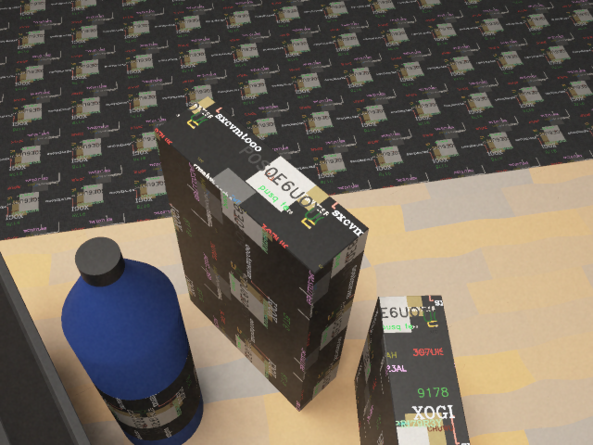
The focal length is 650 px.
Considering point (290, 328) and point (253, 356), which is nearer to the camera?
point (290, 328)

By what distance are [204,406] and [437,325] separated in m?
0.29

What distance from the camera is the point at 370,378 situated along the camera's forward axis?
1.989 ft

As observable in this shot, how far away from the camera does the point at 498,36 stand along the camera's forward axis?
7.677 feet

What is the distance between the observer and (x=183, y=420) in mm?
628

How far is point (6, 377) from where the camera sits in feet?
1.98

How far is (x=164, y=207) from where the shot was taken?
1.87 m

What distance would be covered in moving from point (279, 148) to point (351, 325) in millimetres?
1305

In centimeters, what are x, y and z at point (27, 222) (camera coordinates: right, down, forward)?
(-75.2, 0.1, 182.2)

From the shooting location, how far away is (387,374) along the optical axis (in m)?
0.52

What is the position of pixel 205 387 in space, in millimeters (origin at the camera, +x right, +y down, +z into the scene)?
(-99, 179, 706)

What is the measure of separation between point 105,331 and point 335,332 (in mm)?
219

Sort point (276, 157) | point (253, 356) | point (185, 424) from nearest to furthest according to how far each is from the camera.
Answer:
point (276, 157), point (185, 424), point (253, 356)

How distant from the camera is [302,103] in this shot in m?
2.12

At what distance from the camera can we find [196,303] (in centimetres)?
75.1

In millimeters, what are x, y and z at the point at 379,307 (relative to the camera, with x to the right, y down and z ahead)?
(70, 72, 550)

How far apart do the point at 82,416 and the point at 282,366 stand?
0.734 feet

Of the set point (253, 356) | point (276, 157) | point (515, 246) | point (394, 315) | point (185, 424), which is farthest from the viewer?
point (515, 246)

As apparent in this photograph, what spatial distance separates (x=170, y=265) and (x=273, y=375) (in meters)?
0.20

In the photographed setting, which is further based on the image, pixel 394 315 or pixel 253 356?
pixel 253 356

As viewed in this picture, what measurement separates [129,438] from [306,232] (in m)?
0.34

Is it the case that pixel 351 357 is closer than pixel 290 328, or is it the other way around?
pixel 290 328

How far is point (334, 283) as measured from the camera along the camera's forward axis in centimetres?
50.0
